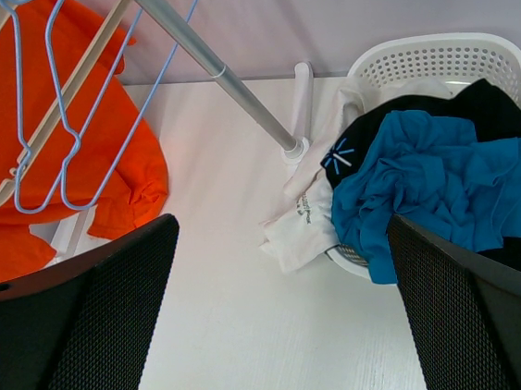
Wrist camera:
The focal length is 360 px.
If this photo were rotated a quarter turn anticlockwise, which part would the black garment at pixel (x=497, y=117) end up in, bottom or top?
=> top
If a marble started at the black garment at pixel (x=497, y=117) and rolled straight toward the left edge of the photo, would it cross the photo's centre line?
=> yes
